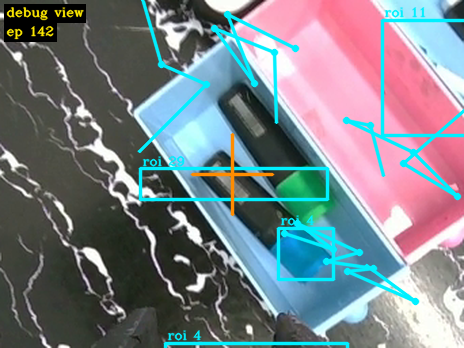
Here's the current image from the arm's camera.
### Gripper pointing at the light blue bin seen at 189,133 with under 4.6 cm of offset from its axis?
no

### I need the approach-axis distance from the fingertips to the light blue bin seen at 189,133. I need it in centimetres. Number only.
22.3

